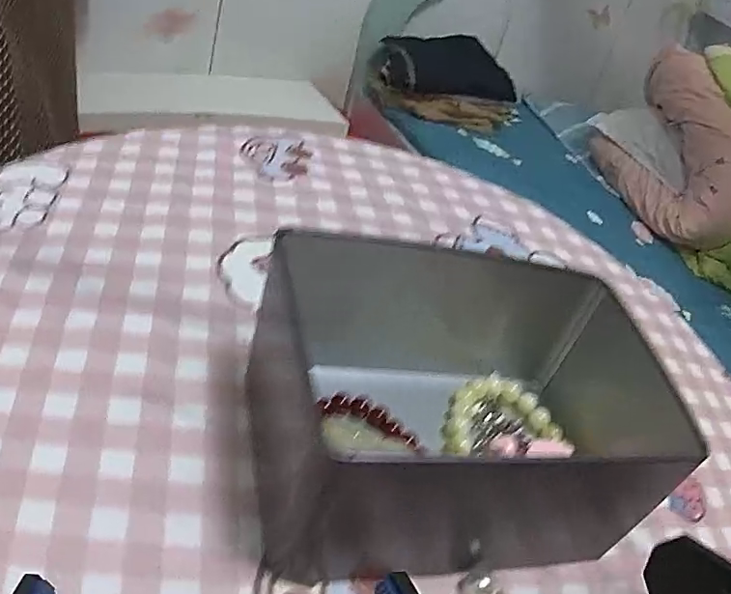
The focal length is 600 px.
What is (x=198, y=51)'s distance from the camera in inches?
56.23

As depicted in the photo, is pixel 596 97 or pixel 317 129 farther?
pixel 596 97

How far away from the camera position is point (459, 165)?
125.5cm

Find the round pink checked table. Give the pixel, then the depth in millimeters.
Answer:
[72, 414], 194 millimeters

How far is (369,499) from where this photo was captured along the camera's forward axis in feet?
0.475

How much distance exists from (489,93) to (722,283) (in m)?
0.732

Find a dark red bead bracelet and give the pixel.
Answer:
(357,414)

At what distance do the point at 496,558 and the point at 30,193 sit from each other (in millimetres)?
300

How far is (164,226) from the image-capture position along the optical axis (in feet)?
0.994

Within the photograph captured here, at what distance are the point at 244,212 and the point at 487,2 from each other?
153.6 cm

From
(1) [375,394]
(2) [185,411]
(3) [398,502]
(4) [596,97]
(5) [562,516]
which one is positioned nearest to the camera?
(3) [398,502]

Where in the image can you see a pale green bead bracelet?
(502, 405)

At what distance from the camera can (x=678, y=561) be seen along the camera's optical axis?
11.1cm

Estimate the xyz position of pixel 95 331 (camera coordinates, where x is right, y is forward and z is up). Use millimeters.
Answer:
(-111, 230, -12)

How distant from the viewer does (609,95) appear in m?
1.858

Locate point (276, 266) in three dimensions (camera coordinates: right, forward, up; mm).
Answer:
(-27, 184, 10)

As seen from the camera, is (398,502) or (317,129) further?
(317,129)

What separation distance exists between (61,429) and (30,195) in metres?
0.173

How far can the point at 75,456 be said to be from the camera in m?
0.181

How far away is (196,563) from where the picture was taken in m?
0.166

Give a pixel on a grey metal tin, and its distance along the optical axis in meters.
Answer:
(420, 506), 0.153 meters
